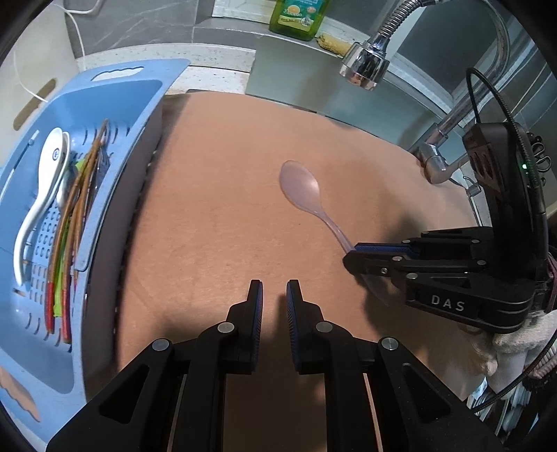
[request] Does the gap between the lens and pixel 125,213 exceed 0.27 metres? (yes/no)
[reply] no
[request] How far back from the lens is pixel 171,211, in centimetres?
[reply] Looking through the camera, pixel 171,211 is about 15.8 centimetres away.
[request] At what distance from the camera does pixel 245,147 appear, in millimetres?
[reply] In camera coordinates, pixel 245,147 has a depth of 201 millimetres.
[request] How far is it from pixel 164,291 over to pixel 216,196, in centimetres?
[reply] Going straight from pixel 164,291 to pixel 216,196 covers 8.6 centimetres.
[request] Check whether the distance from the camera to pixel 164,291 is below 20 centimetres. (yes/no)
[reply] yes
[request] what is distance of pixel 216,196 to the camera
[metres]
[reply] Pixel 216,196 lies at roughly 0.172 metres from the camera.
